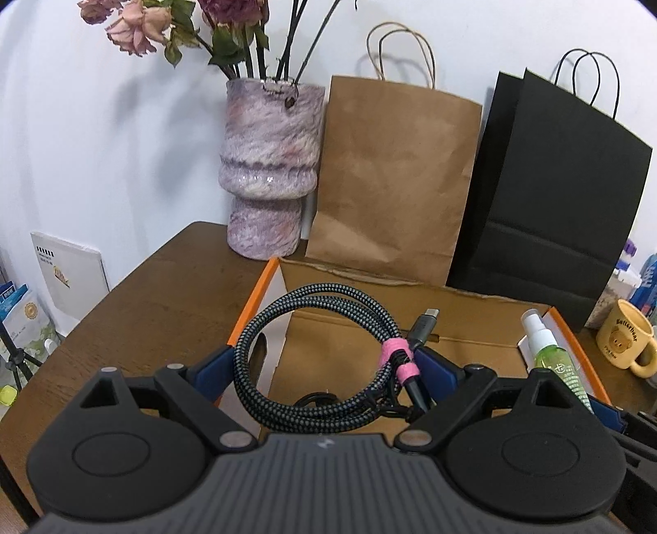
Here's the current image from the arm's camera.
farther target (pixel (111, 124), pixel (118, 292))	Pixel (111, 124)
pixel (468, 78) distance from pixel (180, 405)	47.8 cm
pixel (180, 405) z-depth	7.0 cm
